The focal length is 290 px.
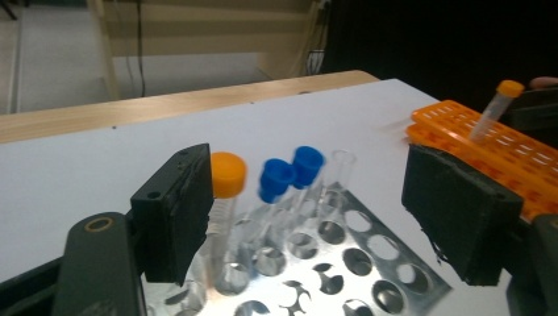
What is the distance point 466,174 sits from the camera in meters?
0.077

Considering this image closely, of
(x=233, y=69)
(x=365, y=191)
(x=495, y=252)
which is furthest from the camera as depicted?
(x=233, y=69)

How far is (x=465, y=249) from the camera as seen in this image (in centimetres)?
7.6

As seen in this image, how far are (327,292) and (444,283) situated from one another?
2.92 inches

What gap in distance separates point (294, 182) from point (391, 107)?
0.451 meters

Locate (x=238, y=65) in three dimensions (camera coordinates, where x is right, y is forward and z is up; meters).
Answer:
(-0.330, 2.359, 0.767)

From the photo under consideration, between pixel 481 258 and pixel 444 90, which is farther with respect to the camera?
pixel 444 90

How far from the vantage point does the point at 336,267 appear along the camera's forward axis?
0.162 m

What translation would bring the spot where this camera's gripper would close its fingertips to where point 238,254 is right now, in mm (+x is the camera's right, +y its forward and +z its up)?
(-32, 46, -46)

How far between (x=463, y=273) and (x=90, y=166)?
325 millimetres

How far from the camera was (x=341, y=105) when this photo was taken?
50.5cm

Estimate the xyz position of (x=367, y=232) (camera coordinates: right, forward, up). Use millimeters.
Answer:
(59, 188, -49)

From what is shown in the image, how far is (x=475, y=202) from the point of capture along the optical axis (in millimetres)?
73

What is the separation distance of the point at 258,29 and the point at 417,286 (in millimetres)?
1741

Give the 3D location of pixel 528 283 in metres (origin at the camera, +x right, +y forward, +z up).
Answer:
(0.056, 0.063, -0.028)

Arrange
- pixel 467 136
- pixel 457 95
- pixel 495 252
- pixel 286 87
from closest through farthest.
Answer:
pixel 495 252 < pixel 467 136 < pixel 286 87 < pixel 457 95

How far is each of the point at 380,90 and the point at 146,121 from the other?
0.455 meters

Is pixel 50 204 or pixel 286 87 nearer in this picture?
pixel 50 204

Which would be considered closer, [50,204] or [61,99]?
[50,204]

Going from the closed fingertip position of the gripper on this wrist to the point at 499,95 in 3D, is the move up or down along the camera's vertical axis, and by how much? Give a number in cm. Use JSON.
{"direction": "up", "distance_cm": 8.0}

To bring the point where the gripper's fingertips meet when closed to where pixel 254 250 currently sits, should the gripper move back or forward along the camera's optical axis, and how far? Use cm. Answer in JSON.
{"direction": "forward", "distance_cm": 4.9}

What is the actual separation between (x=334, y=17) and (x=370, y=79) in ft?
2.933

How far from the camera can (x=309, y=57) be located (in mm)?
1916

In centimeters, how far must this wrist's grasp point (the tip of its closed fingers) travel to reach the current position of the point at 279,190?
2.8

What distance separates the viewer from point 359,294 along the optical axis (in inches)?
5.96

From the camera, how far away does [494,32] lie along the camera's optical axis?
0.966 meters

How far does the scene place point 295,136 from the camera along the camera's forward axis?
0.403 meters
